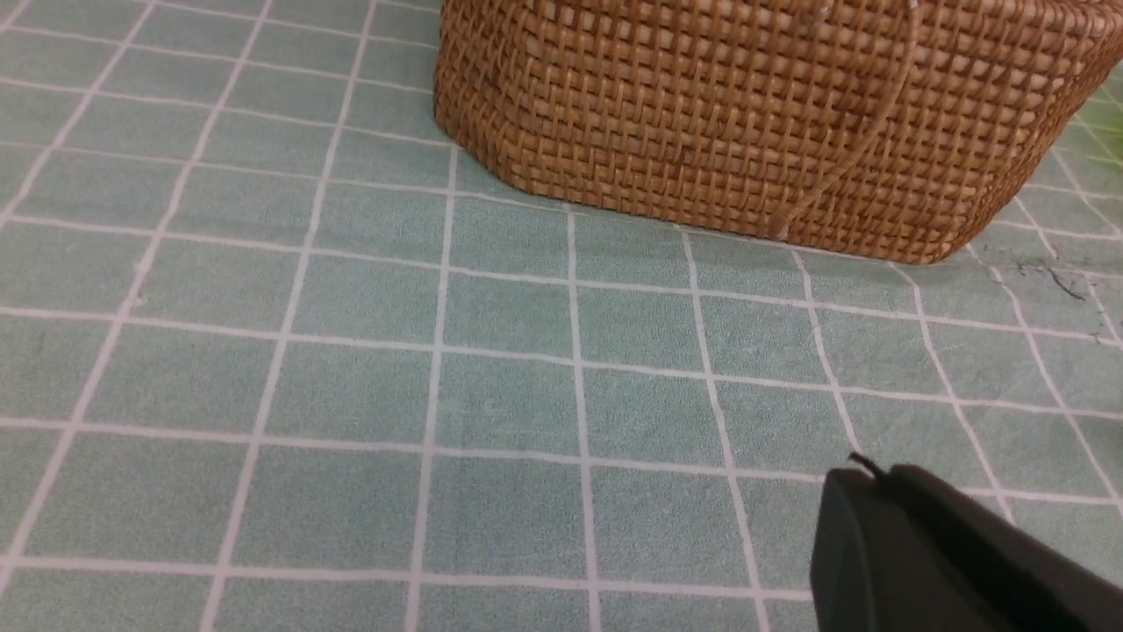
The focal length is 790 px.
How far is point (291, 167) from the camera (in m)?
0.336
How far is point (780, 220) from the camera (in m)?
0.337
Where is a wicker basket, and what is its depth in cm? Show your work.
Location: (836, 125)
Edges: (447, 132), (1060, 132)
Span in pixels = 1060 - 447 = 613 px
Physical span ~ 24.9 cm
Distance from the camera = focal length * physical span / span in pixels = 790 * 24.9 / 613 = 32.1 cm
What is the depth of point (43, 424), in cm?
22.8
